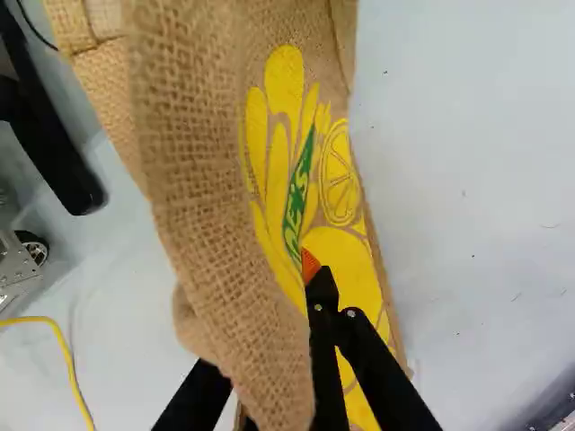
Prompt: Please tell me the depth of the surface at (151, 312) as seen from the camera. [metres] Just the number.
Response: 0.429

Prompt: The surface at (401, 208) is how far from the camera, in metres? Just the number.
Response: 0.330

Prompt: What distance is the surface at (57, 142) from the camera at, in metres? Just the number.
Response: 0.366

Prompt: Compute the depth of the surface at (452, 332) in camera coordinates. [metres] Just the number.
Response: 0.349

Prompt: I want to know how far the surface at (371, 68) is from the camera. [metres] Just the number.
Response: 0.305

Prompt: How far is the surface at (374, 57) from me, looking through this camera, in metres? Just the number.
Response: 0.302

